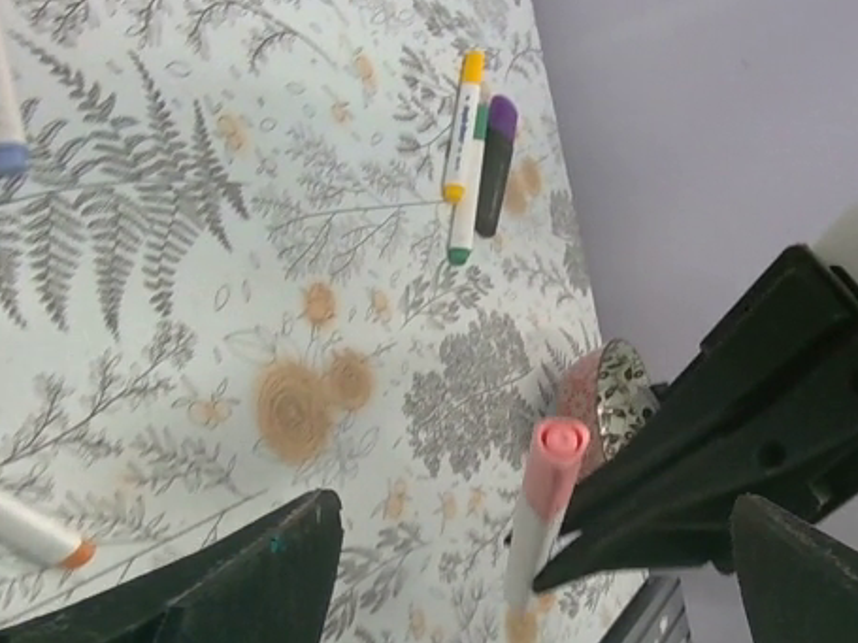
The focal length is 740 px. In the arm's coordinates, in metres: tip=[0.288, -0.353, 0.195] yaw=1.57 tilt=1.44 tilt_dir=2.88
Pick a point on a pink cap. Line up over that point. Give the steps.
Pink cap: pixel (562, 440)
Spot straight below the gripper: (31, 581)
Error right in the image ≈ 0.006 m
Error up in the image ≈ 0.018 m
Image right, in the arm's axes = (cos(yaw), sin(yaw)) = (cos(1.57), sin(1.57)) = (0.001, 1.000)
Image up, in the arm's axes = (-sin(yaw), cos(yaw)) = (-1.000, 0.001)
Move = error right · image right + error up · image up = 0.006 · (0.001, 1.000) + 0.018 · (-1.000, 0.001) = (-0.018, 0.006) m
Target = tip + move = (0.288, -0.353) + (-0.018, 0.006) = (0.270, -0.347) m
Distance to move = √((-0.018)² + 0.006²) = 0.019 m
Lined up to begin with (within 0.02 m)? 0.019 < 0.02, so yes
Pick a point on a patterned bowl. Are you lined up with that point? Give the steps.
Patterned bowl: pixel (596, 379)
Spot straight below the gripper: (31, 581)
Error right in the image ≈ 0.275 m
Error up in the image ≈ 0.175 m
Image right, in the arm's axes = (cos(yaw), sin(yaw)) = (cos(1.57), sin(1.57)) = (0.001, 1.000)
Image up, in the arm's axes = (-sin(yaw), cos(yaw)) = (-1.000, 0.001)
Move = error right · image right + error up · image up = 0.275 · (0.001, 1.000) + 0.175 · (-1.000, 0.001) = (-0.175, 0.275) m
Target = tip + move = (0.288, -0.353) + (-0.175, 0.275) = (0.113, -0.078) m
Distance to move = √((-0.175)² + 0.275²) = 0.326 m
Lined up (within 0.02 m)? 0.326 ≥ 0.02, so no
